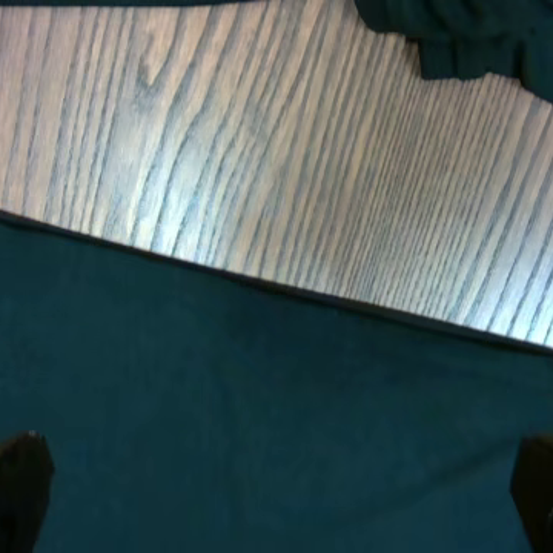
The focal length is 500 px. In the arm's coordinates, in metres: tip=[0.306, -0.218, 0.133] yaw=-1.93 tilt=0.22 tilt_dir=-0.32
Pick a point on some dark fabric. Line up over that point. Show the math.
Dark fabric: pixel (271, 420)
Going straight down, the gripper lands at: (285, 286)
Gap right in the image ≈ -0.007 m
Gap up in the image ≈ -0.068 m
Image right, in the arm's axes = (cos(yaw), sin(yaw)) = (cos(-1.93), sin(-1.93)) = (-0.352, -0.936)
Image up, in the arm's axes = (-sin(yaw), cos(yaw)) = (0.936, -0.352)
Move = gap right * image right + gap up * image up = -0.007 * (-0.352, -0.936) + (-0.068) * (0.936, -0.352) = (-0.061, 0.030) m
Target = tip + move = (0.306, -0.218) + (-0.061, 0.030) = (0.245, -0.188) m
Length of the move = sqrt((-0.061)^2 + 0.030^2) = 0.068 m
Already lined up (within 0.02 m)? 0.068 >= 0.02, so no
